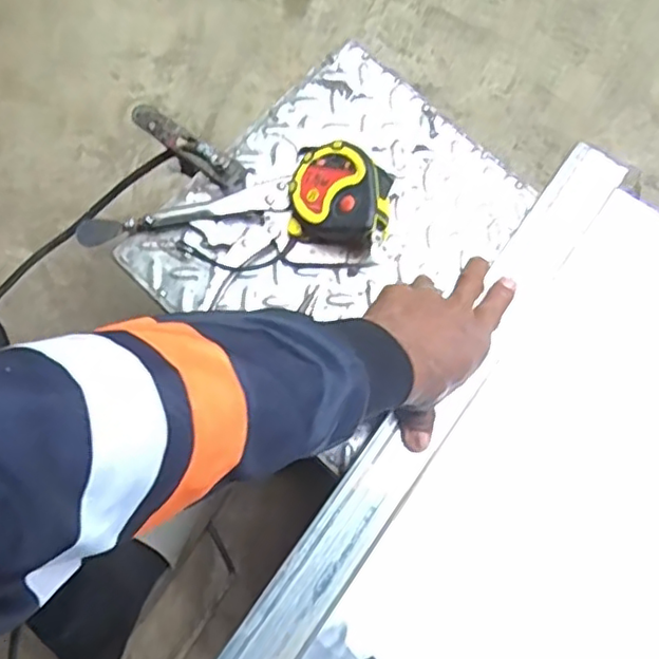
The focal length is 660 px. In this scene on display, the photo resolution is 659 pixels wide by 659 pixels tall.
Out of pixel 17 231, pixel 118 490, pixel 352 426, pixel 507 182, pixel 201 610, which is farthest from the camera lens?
pixel 17 231

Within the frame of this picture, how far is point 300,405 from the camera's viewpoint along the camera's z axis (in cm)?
30.2

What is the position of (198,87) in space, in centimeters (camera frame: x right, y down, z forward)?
(-19.1, -35.2, 95.8)

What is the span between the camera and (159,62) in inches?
37.59

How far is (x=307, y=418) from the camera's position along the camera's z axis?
0.307 m

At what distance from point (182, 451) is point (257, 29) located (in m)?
0.879

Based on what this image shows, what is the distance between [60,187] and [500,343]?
0.677 meters

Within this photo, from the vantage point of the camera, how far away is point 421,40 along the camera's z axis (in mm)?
975

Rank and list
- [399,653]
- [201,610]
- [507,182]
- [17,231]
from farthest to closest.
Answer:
[17,231] > [201,610] > [507,182] > [399,653]

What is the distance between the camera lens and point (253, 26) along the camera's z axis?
97.1cm

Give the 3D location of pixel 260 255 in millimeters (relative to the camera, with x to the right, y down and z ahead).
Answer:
(-59, -63, 560)

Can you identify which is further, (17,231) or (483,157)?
(17,231)

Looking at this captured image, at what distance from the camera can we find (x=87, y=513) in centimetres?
22.1

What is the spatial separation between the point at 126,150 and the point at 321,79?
0.410 m

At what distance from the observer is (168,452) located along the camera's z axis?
0.771 ft

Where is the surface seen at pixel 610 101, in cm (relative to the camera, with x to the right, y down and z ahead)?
(40.7, -32.9, 95.2)

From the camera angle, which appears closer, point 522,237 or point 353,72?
point 522,237

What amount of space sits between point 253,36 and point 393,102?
18.13 inches

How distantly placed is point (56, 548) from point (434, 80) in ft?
2.931

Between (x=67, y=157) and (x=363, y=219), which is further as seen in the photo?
(x=67, y=157)

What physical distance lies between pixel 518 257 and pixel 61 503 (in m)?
0.423

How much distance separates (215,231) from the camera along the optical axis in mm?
568

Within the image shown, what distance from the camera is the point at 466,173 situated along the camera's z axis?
58.7 centimetres
